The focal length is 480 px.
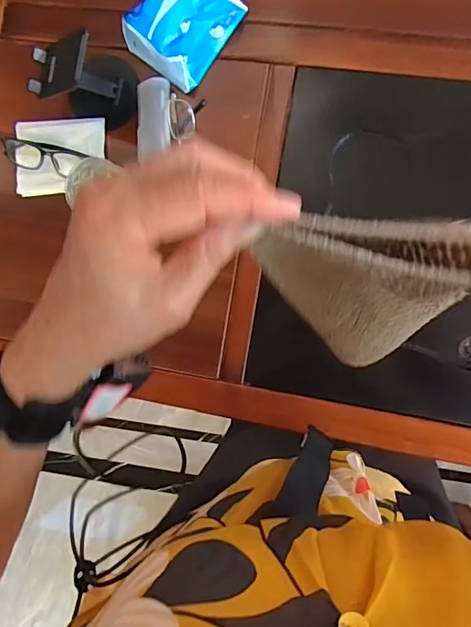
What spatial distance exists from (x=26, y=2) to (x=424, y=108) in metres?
0.634

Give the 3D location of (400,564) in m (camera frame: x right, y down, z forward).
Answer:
(0.080, 0.121, 0.233)

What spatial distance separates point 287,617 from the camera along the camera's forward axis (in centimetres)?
20.6

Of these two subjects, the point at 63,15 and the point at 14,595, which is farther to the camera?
the point at 14,595

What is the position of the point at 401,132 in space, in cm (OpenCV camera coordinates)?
(29.5, -32.2, 85.7)

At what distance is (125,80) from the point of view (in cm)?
61.3

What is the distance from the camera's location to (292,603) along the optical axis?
0.213 m

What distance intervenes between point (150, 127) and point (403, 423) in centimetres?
48.0

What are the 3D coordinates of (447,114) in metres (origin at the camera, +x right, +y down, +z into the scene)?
(0.360, -0.339, 0.822)

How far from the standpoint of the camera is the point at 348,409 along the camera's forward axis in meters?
0.603

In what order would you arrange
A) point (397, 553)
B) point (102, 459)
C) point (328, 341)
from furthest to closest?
point (102, 459) → point (328, 341) → point (397, 553)

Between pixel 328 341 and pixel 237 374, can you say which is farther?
pixel 237 374

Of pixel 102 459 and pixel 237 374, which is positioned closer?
pixel 237 374

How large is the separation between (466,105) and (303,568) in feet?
2.676

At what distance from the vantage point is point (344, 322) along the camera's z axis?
404 millimetres

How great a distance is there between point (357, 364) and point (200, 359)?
0.231m

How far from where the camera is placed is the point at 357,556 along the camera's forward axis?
240 mm

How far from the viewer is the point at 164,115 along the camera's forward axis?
594 mm

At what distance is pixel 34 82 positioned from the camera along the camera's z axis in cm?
58.6

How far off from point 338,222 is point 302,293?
12.9cm

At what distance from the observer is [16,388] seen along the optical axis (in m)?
0.253

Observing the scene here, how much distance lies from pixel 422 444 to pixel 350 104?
0.592m

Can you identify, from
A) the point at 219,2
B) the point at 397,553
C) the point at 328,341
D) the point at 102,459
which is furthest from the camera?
the point at 102,459
